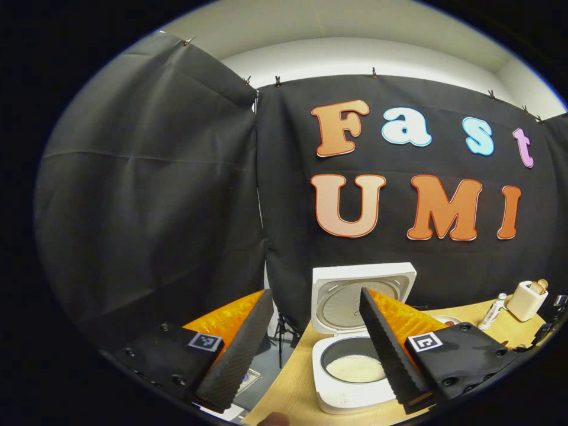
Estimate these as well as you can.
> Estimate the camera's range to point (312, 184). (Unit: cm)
82.7
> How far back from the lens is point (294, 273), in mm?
952
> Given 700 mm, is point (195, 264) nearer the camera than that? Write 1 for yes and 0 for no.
1
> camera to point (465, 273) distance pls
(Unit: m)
0.514
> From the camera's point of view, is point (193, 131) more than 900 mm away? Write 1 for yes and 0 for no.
0
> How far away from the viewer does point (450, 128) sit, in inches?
19.5
